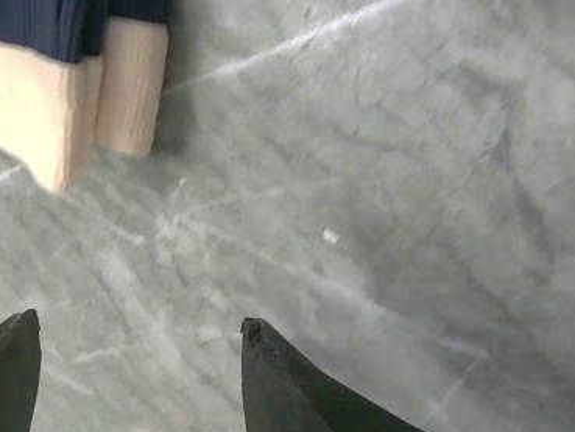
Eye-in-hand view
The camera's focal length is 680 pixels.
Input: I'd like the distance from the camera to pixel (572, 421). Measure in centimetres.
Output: 16.2 centimeters
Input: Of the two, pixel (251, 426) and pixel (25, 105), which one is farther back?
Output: Pixel (25, 105)
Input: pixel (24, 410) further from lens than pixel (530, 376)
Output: Nope
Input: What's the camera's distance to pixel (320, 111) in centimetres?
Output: 16.9 centimeters
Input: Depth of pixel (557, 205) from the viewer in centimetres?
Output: 14.9 centimeters
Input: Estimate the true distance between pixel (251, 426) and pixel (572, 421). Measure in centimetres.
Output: 7.9 centimeters
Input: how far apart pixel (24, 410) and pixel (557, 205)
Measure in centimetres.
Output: 11.5 centimeters
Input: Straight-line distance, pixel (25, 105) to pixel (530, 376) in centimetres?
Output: 14.3 centimeters
